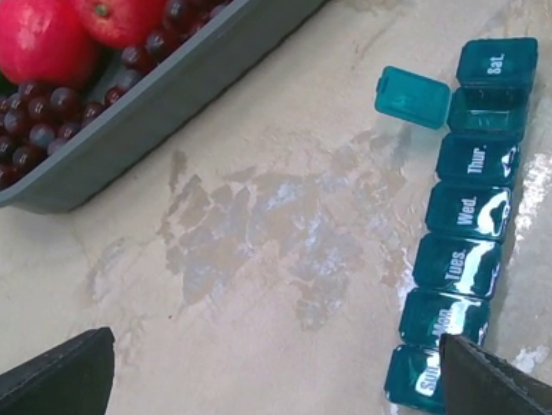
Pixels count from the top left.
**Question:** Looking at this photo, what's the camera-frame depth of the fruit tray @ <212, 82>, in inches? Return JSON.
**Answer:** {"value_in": 15.2}

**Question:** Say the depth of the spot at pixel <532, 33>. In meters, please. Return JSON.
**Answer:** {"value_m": 0.322}

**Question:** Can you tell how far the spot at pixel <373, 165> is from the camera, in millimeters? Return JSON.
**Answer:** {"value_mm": 333}

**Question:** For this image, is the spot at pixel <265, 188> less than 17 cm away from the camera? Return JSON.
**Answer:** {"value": false}

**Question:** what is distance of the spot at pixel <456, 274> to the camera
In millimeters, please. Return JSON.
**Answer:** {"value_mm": 262}

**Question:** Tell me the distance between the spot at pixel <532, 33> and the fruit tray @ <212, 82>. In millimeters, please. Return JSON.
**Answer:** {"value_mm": 202}

